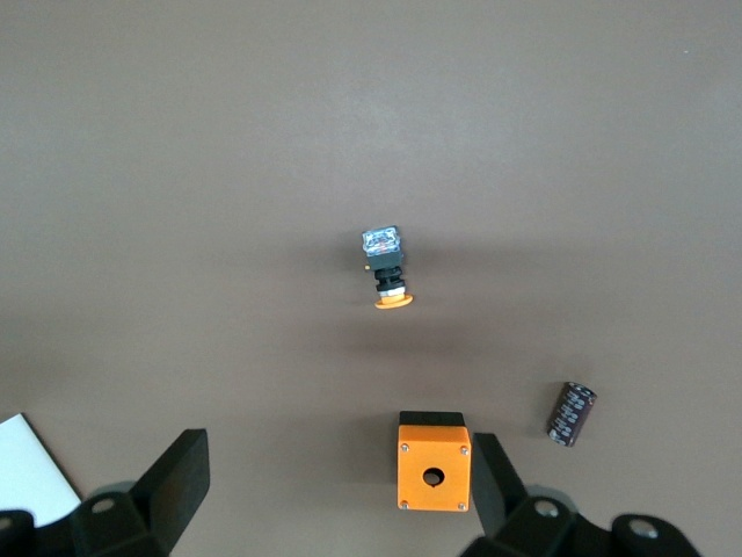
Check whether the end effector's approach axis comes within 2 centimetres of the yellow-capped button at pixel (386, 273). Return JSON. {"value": false}
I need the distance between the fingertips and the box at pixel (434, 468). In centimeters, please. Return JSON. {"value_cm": 33}
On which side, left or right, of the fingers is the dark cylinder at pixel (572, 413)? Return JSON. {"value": "right"}
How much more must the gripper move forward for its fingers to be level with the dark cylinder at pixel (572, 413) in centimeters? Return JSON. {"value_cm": 29}
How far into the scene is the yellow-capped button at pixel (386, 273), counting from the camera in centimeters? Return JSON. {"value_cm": 45}
